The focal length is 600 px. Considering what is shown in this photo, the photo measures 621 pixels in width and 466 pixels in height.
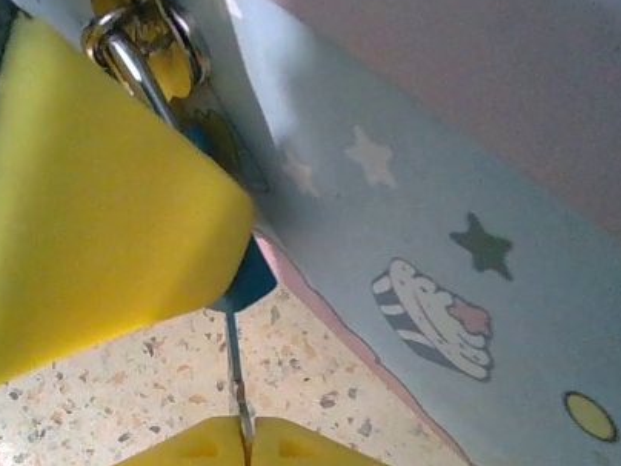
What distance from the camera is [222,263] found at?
0.246ft

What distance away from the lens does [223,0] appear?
0.212 ft

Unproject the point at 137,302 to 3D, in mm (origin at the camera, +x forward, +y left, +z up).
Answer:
(64, 19, -8)

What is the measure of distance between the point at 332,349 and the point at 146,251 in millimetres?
84

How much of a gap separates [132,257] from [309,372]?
0.281 feet

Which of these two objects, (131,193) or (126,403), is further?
(126,403)

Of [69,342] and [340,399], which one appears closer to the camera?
[69,342]

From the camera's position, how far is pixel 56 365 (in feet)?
0.49

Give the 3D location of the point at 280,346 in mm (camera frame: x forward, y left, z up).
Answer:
(142, 7, -27)

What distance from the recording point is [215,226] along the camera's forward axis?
0.234ft

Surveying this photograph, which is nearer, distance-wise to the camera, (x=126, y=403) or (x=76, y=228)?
(x=76, y=228)

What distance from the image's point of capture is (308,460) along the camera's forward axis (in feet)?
0.25

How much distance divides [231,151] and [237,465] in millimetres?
44

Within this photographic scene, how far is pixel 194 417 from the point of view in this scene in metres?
0.14

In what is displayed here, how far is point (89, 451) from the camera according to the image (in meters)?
0.14

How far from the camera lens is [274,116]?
0.244 ft
